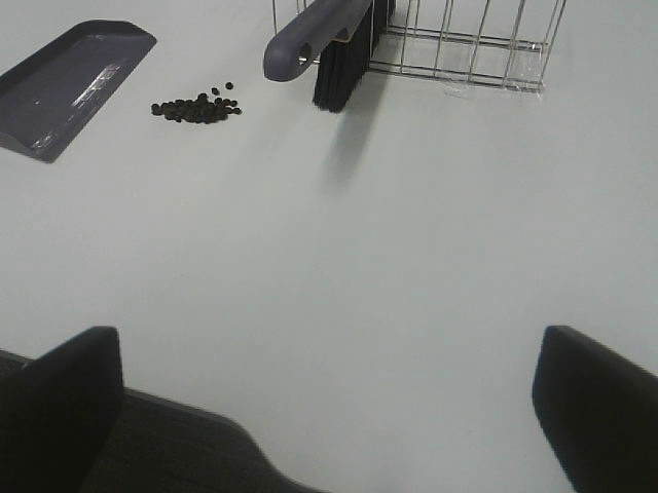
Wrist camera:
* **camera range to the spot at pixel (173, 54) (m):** 0.605
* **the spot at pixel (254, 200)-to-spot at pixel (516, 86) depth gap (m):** 0.094
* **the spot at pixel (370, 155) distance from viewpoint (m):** 0.495
